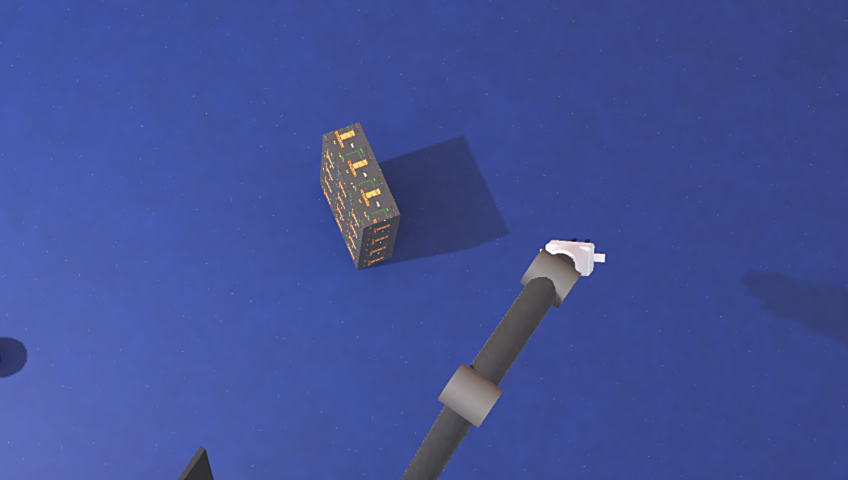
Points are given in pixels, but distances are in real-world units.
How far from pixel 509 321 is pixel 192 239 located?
2.408 ft

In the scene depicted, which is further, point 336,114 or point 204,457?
point 336,114

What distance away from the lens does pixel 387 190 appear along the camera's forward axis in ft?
7.122

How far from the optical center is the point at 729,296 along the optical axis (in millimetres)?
2383

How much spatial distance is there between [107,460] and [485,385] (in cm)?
75.6

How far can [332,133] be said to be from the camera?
2.194 meters

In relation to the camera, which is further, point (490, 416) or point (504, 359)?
point (490, 416)

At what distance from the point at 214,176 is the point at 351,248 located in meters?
0.267

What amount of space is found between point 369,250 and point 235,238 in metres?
0.236

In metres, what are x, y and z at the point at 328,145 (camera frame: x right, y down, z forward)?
(-0.147, -0.146, 2.187)

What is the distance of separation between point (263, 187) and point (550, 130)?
0.504 metres

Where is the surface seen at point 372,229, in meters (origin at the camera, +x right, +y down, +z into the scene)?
(-0.079, -0.016, 2.171)

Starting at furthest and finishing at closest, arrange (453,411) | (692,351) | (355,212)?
(692,351)
(355,212)
(453,411)

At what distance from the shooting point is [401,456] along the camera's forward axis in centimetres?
224.1

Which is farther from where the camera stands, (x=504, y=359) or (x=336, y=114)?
(x=336, y=114)

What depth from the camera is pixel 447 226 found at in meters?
2.378

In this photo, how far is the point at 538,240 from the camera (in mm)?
2385

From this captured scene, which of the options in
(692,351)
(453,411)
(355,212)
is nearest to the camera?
(453,411)

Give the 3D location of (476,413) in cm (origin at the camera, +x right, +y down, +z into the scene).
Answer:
(6.3, 20.9, 171.3)

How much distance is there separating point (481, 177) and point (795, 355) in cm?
60.1

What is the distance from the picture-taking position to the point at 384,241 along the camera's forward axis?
2.253 meters

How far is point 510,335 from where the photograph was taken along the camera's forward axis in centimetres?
177.6

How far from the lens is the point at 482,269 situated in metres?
2.358
